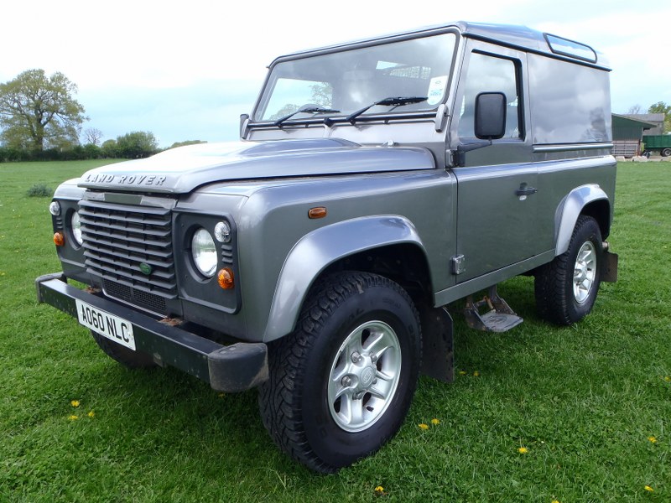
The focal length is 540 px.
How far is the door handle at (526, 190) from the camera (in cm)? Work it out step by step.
Opposite edges: (515, 191), (536, 191)
Real span ≈ 11.4 cm
Span in the image = 536 - 515 = 21 px
Depth = focal length · real span / span in the image = 540 · 11.4 / 21 = 293.1 cm
